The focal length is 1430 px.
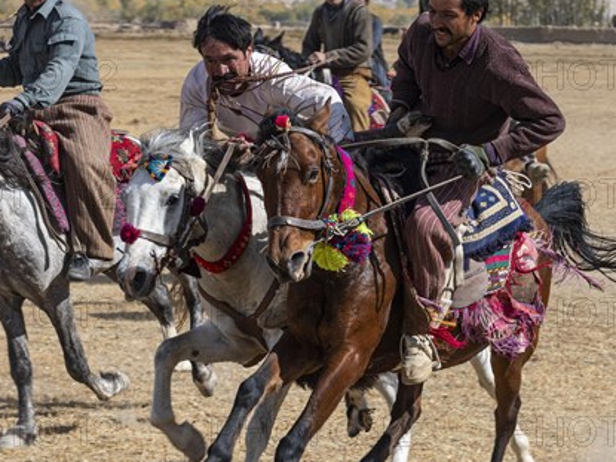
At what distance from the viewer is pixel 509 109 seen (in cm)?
612

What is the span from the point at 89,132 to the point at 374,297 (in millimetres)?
3061

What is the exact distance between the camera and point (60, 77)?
8026mm

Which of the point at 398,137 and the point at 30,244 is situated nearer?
the point at 398,137

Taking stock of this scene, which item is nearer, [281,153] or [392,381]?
[281,153]

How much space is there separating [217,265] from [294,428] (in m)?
1.23

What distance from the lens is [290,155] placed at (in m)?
5.54

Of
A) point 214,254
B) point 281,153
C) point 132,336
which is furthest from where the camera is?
point 132,336

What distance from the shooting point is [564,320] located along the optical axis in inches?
446

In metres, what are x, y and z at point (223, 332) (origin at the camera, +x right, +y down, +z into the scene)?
(-0.40, 0.48, 6.80)

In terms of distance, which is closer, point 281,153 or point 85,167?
point 281,153

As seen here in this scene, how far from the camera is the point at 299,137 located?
18.4 ft

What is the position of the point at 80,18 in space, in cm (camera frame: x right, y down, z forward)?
(-130, -121, 820)

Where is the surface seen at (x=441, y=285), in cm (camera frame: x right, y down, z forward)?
(57, 24, 610)

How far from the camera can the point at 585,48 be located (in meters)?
56.2

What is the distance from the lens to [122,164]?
862 cm

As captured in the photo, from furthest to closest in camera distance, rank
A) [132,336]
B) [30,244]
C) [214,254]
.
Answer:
[132,336], [30,244], [214,254]

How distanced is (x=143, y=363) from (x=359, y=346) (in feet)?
14.9

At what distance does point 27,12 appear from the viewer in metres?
8.37

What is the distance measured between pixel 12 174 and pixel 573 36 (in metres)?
56.2

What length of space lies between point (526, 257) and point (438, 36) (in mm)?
1260

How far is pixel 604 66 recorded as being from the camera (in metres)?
44.0

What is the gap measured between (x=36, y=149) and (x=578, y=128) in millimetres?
19652
